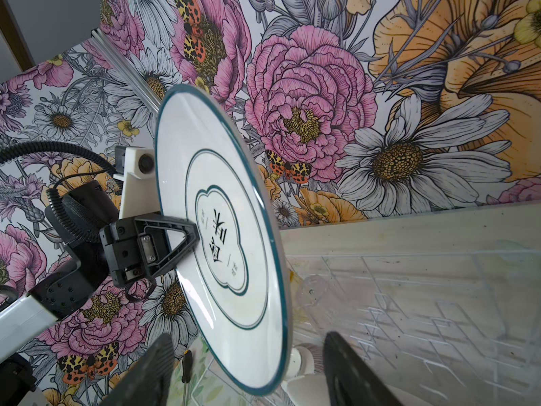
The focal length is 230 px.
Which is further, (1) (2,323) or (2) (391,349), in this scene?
(2) (391,349)

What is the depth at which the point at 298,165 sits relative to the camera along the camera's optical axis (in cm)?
68.9

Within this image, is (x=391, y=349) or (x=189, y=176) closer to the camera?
(x=189, y=176)

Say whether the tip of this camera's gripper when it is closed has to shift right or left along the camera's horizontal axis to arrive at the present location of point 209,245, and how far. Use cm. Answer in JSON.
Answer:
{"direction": "left", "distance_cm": 4.3}

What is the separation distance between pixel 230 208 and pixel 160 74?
811 millimetres

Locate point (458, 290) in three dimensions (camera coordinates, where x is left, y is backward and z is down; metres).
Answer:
(-0.294, -0.384, 0.130)

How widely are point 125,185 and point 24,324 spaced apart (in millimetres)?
226

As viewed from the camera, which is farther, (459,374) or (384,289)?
(384,289)

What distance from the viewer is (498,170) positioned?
1.433ft

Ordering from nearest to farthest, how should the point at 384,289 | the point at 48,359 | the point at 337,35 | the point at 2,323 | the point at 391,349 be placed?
the point at 2,323 < the point at 391,349 < the point at 337,35 < the point at 384,289 < the point at 48,359

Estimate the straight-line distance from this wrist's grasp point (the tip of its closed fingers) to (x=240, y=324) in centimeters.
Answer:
8.0

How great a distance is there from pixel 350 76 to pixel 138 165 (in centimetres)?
41.3

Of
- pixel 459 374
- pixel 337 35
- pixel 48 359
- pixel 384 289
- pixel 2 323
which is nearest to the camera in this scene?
pixel 2 323

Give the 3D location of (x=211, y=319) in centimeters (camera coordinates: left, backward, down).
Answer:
(5.6, -20.6, 10.3)

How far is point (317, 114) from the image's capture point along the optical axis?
0.548 meters

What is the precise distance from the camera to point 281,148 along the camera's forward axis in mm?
682

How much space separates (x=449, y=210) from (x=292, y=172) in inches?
15.10

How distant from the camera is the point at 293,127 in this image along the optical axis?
607 mm

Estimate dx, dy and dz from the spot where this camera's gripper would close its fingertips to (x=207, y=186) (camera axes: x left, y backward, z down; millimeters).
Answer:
(39, -82, -67)

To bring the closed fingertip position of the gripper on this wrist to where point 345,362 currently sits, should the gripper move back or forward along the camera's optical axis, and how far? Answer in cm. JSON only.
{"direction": "back", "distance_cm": 1.8}

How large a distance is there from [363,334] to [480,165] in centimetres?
34.9

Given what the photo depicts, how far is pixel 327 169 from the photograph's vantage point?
0.638m

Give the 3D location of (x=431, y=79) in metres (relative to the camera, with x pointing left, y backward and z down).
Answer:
(-0.254, -0.402, -0.184)

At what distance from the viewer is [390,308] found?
42.6 cm

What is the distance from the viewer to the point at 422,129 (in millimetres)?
455

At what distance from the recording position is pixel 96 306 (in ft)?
2.144

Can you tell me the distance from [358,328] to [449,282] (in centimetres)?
16.6
